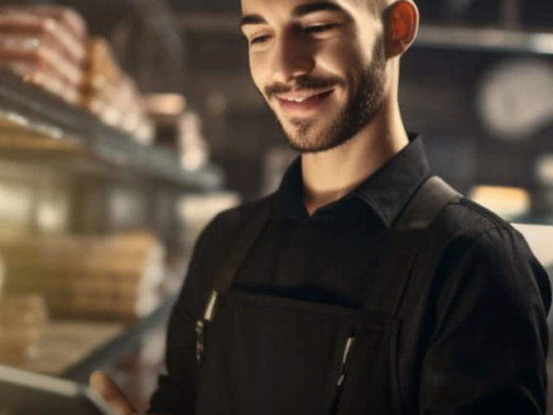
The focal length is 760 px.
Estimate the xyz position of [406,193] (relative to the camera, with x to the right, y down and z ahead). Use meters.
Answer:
(0.24, -0.03, 1.39)

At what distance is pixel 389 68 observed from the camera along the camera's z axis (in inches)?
52.8

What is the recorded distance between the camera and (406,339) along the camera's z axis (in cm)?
122

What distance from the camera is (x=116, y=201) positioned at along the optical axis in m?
4.83

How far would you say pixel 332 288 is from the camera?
53.0 inches

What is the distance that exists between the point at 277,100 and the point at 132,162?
169 centimetres

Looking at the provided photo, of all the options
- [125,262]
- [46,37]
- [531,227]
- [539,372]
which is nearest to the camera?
[539,372]

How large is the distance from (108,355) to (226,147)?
5372 mm

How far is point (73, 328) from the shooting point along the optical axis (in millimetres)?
2828

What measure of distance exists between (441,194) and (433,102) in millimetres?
6384

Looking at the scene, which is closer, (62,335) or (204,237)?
(204,237)

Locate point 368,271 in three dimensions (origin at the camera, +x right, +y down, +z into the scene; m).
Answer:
(0.16, 0.11, 1.34)

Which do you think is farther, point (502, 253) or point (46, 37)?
point (46, 37)

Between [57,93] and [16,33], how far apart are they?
1.16ft

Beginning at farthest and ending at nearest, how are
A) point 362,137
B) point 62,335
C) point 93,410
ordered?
point 62,335 > point 362,137 > point 93,410

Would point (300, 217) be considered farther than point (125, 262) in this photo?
No

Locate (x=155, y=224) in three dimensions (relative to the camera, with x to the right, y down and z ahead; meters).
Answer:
(-0.94, 0.13, 5.86)

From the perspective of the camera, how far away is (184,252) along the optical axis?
5.80 meters

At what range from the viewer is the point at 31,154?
105 inches

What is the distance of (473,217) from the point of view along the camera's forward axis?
1.29 meters

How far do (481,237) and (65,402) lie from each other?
0.71m

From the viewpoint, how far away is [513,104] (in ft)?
24.5

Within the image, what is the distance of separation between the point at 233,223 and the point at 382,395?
1.90 ft
